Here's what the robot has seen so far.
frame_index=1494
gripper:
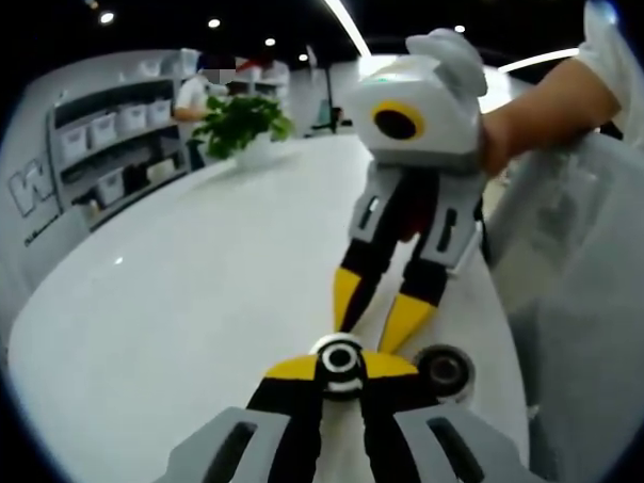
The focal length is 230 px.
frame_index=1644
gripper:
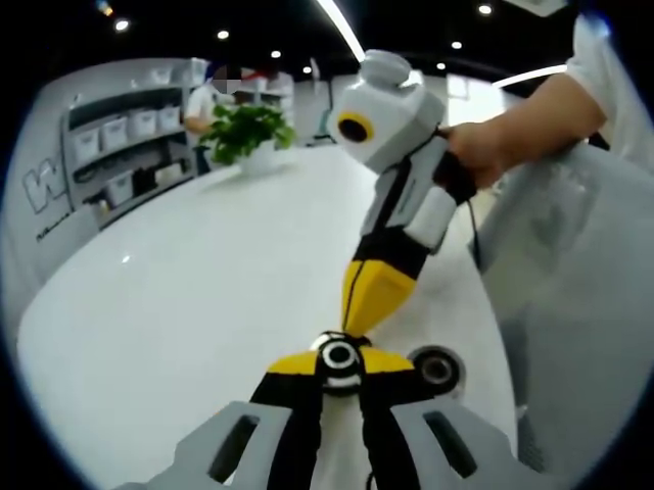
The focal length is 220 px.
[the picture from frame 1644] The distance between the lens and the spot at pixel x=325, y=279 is 21.9 cm.
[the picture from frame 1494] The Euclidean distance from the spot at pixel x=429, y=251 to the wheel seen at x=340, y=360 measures 8.0 cm.
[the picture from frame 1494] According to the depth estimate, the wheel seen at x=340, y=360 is 11.6 cm from the camera.
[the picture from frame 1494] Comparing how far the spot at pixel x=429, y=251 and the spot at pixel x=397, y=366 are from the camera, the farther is the spot at pixel x=429, y=251.
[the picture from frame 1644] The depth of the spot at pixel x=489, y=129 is 13.0 cm.
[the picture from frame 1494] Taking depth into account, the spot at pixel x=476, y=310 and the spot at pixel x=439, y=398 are 9.7 cm apart.
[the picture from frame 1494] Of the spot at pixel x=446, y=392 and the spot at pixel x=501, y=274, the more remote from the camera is the spot at pixel x=501, y=274.
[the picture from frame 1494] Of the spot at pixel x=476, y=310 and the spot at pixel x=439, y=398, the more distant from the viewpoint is the spot at pixel x=476, y=310.
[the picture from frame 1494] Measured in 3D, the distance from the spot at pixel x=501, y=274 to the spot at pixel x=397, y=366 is 19.9 cm.
